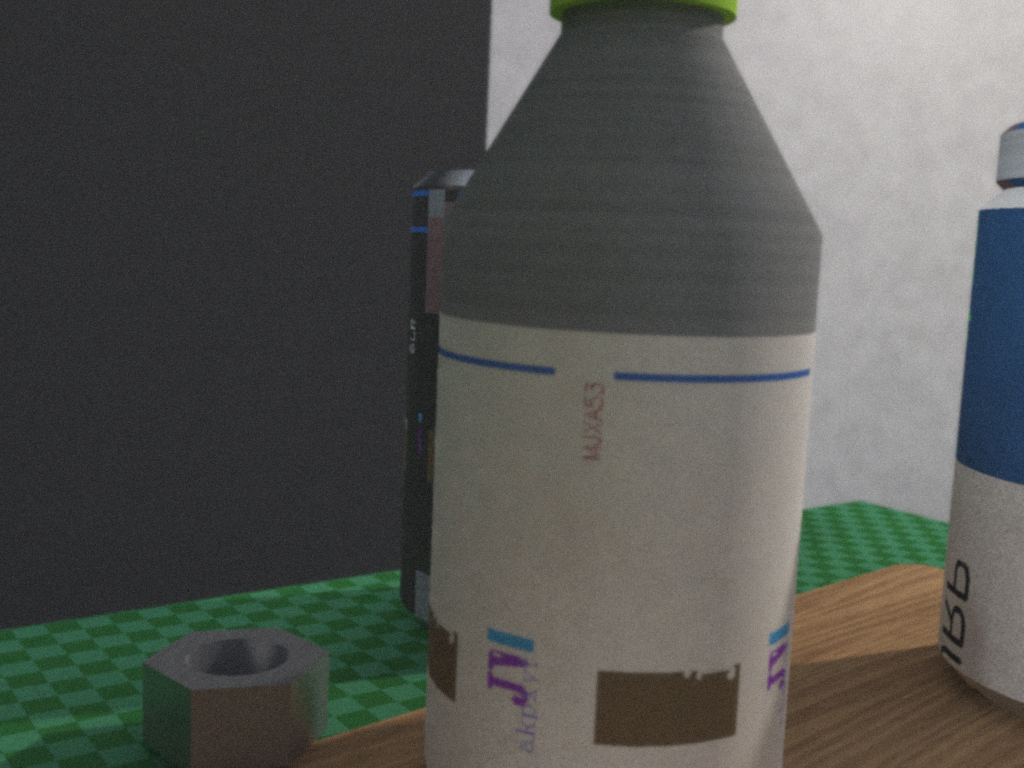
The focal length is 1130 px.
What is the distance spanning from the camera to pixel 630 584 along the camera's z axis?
0.163 m

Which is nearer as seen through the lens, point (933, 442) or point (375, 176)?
point (375, 176)

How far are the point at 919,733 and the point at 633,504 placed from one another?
0.128 meters

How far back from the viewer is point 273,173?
65.5 cm

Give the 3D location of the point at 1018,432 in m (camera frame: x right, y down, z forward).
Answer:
(0.113, 0.011, 0.253)

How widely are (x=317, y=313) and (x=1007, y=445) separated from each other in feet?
1.599

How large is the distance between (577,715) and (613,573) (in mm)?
22

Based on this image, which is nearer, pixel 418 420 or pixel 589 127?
pixel 589 127

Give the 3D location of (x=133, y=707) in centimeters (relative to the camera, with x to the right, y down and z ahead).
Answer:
(-8.3, 7.1, 24.9)

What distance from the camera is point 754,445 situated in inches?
6.53

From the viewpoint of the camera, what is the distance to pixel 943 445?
305.9cm

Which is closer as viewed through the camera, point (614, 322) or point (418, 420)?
point (614, 322)

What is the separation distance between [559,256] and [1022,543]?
151mm

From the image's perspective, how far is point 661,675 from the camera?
165 mm

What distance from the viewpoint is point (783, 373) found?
6.62 inches

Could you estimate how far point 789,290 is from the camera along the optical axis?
167 millimetres

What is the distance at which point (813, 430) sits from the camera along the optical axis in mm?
3037
